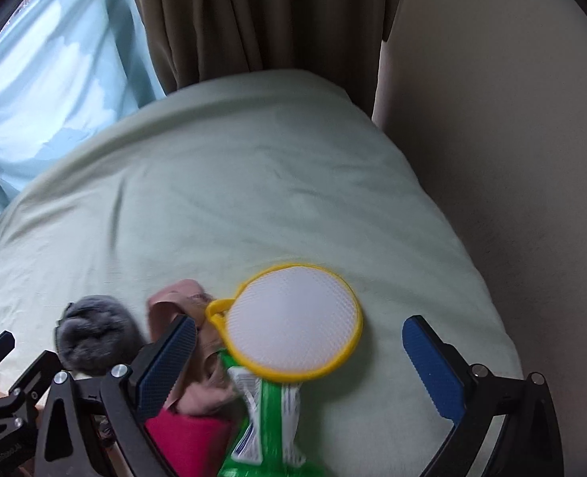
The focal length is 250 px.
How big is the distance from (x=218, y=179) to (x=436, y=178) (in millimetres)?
440

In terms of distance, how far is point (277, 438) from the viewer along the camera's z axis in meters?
0.118

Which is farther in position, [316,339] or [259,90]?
[259,90]

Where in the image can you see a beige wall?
[516,175]

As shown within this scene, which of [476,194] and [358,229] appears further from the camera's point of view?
[476,194]

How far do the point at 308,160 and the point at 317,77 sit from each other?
0.266m

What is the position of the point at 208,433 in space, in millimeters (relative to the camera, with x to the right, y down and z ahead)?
(-62, 139, 126)

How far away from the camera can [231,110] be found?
14.43 inches

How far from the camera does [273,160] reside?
1.029ft

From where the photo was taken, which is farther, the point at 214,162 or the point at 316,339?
the point at 214,162

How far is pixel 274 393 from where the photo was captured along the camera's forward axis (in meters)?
0.139

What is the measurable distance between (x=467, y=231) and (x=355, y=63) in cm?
47.9

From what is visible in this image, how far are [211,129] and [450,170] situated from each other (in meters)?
0.454

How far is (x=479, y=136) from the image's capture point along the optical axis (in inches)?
12.06

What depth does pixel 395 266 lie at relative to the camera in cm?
22.6

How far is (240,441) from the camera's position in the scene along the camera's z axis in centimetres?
12.7

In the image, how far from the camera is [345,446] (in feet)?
0.471

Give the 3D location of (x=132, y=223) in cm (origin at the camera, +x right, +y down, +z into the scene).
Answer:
(-21.5, -2.2, 27.7)
